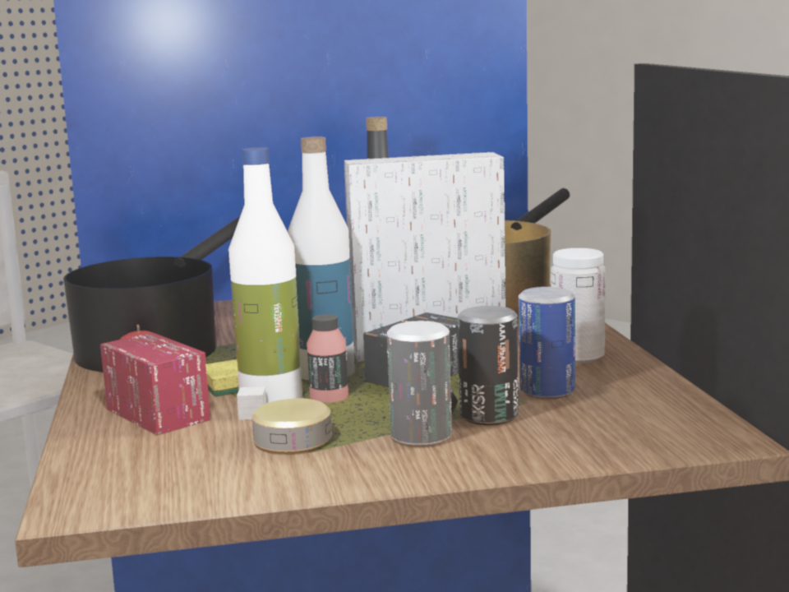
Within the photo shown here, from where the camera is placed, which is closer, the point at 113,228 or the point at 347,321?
the point at 347,321

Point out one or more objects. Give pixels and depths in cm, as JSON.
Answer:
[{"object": "bottle", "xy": [265, 289], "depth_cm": 131.5}]

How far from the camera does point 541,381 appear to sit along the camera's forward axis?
133.8 cm

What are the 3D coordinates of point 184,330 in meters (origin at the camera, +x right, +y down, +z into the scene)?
(-0.279, 0.046, 1.519)

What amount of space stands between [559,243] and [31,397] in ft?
8.643

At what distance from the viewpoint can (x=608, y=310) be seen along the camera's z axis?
4354mm

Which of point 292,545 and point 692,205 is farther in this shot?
point 292,545

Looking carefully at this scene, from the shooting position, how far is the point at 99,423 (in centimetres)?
132.2

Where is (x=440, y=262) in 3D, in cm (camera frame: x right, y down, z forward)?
(6.0, -4.4, 150.1)

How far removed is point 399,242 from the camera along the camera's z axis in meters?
1.487

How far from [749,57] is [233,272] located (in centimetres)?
289.8

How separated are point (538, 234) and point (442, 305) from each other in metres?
0.354

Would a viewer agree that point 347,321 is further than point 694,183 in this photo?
No

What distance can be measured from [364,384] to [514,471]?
1.088ft

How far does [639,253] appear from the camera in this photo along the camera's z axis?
1968mm

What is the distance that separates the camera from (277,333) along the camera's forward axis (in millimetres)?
1331

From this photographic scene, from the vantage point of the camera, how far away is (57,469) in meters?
1.186

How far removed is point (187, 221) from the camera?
1936 millimetres
